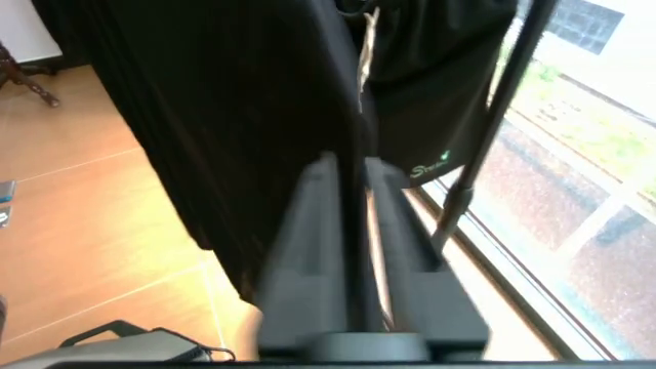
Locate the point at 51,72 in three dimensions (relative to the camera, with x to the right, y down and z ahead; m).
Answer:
(-1.707, -0.724, 2.078)

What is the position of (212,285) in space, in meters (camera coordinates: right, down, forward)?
(-0.371, 0.340, 1.129)

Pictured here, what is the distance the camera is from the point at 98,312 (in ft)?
3.514

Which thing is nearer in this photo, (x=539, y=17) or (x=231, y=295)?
(x=539, y=17)

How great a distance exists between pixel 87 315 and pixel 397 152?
1.112 meters

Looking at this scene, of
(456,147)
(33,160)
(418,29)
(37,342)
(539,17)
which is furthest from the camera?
(33,160)

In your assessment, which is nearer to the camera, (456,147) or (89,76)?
(456,147)

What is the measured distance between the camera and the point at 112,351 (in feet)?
2.615

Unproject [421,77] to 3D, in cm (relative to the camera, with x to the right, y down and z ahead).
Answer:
(15.5, -16.8, 50.7)

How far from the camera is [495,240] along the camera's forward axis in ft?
4.044

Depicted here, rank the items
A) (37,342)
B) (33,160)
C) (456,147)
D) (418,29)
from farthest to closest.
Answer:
(33,160)
(37,342)
(456,147)
(418,29)

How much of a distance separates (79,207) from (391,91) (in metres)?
1.403

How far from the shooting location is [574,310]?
104.8 cm

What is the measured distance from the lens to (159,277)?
1149 mm

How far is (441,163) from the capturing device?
659mm

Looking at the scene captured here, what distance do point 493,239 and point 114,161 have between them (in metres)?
1.675

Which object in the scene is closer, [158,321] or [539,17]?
[539,17]

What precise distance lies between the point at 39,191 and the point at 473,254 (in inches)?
71.43

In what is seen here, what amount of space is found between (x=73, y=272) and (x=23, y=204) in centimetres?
47.8

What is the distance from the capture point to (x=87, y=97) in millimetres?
1899

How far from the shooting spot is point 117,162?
1536mm

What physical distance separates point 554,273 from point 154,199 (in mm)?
1539

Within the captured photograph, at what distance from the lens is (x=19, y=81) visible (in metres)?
1.862
